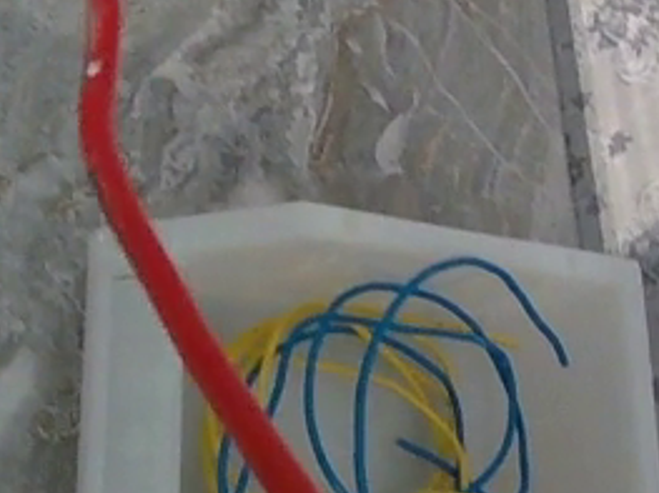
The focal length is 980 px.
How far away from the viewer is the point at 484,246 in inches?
12.00

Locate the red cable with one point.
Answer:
[98, 48]

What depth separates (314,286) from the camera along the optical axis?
0.309 metres

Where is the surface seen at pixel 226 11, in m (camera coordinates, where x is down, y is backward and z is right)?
(-0.089, -0.366, -0.038)

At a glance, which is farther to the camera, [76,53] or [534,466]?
[534,466]

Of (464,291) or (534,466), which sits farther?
(534,466)

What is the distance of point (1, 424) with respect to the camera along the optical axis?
0.965ft

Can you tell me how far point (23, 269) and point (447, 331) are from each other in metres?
0.140

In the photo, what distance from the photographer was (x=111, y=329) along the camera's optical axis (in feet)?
0.925

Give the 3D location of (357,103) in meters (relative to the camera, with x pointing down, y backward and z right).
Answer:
(-0.058, -0.392, 0.012)

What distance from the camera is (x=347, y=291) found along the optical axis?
308 millimetres

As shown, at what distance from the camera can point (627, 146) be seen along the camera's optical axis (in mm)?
451

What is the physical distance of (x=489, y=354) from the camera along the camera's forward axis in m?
0.348

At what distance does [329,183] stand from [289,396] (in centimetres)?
9.1

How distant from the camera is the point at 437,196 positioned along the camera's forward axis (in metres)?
0.405

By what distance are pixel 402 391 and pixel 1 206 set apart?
148 mm

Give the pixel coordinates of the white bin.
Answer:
(134, 426)

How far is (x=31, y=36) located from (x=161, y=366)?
0.402 feet

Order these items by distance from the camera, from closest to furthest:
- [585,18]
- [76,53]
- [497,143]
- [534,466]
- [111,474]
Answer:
[111,474] < [76,53] < [534,466] < [497,143] < [585,18]
